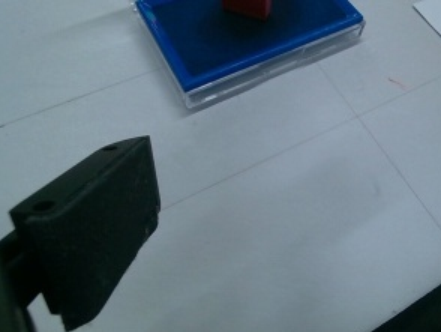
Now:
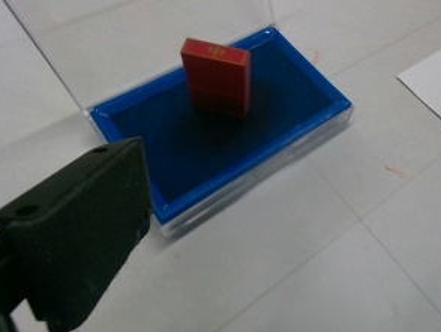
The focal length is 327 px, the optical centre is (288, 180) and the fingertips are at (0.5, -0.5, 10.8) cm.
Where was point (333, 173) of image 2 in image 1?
[339, 78]
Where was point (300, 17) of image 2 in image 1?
out of view
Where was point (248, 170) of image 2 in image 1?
[263, 60]
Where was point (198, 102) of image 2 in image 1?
[227, 3]
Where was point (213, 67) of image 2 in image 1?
out of view
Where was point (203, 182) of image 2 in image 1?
[223, 64]
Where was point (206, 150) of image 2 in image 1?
[229, 41]
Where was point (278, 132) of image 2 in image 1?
[292, 34]
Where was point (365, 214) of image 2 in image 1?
[362, 112]
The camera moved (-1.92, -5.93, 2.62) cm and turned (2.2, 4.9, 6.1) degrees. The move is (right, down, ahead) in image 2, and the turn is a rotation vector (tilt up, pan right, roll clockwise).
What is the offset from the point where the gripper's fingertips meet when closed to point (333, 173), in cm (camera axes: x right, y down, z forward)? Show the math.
Same point in image 1: (339, 78)
Lens distortion: small
With the camera's turn undone = (339, 78) rotated by (-2.2, -4.9, -6.1) degrees = (300, 89)
Disparity in y = 89 - 173 = -84 px
Pixels from centre = 89 - 180 = -91 px
Depth = (focal length * move down - pixels from centre * move ahead) / disparity = (327 * (-5.93) - (-91) * 2.62) / (-84) = (-1939.11 - (-238.42)) / (-84) = -1700.69 / (-84) = 20.2 cm
Right of the camera = (x - centre x) * depth / focal length = (333 - 288) * 20.2 / 327 = 2.8 cm
Down from the camera = (y - centre y) * depth / focal length = (173 - 180) * 20.2 / 327 = -0.4 cm
From the fingertips = (right, down, depth) - fingertips = (2.8, -0.4, 20.2) - (0.5, -0.5, 10.8) = (2.3, 0.1, 9.4) cm
Is that point where the fingertips would close? no
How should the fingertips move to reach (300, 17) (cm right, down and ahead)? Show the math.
Same point in image 1: out of view, so can't triangulate
Estimated depth: about 26.0 cm
Right of the camera = (x - centre x) * depth / focal length = (300 - 288) * 26.0 / 327 = 1.0 cm
Down from the camera = (y - centre y) * depth / focal length = (17 - 180) * 26.0 / 327 = -13.0 cm
From the fingertips = (right, down, depth) - fingertips = (1.0, -13.0, 26.0) - (0.5, -0.5, 10.8) = (0.5, -12.5, 15.2) cm
Is that point where the fingertips would close? no
